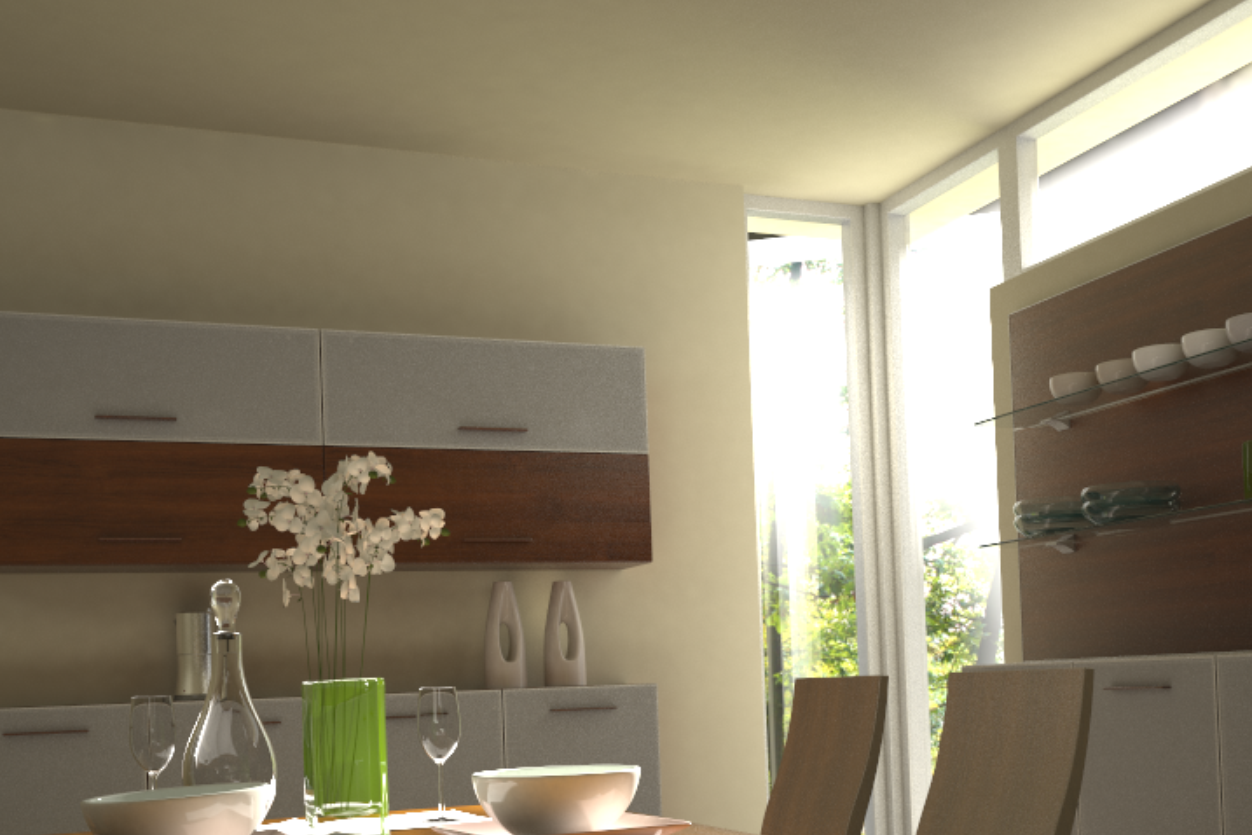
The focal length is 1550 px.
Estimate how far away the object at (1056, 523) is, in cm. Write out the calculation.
Edge pixels: (1013, 520), (1088, 521)
Real size ~ 23.4 cm
Size in the image = sqrt((1088 - 1013)**2 + (521 - 520)**2) = 75 px
Distance from the camera = focal length * real size / size in the image = 1550 * 23.4 / 75 = 483.6 cm
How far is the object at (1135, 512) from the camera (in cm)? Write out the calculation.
Edge pixels: (1082, 512), (1178, 505)
Real size ~ 28.3 cm
Size in the image = sqrt((1178 - 1082)**2 + (512 - 505)**2) = 96 px
Distance from the camera = focal length * real size / size in the image = 1550 * 28.3 / 96 = 456.9 cm
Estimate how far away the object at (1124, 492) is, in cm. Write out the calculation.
Edge pixels: (1080, 494), (1180, 494)
Real size ~ 29.6 cm
Size in the image = 1180 - 1080 = 100 px
Distance from the camera = focal length * real size / size in the image = 1550 * 29.6 / 100 = 458.8 cm
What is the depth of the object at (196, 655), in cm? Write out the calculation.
Edge pixels: (194, 612), (192, 699)
Real size ~ 28.9 cm
Size in the image = sqrt((194 - 192)**2 + (699 - 612)**2) = 87 px
Distance from the camera = focal length * real size / size in the image = 1550 * 28.9 / 87 = 514.9 cm
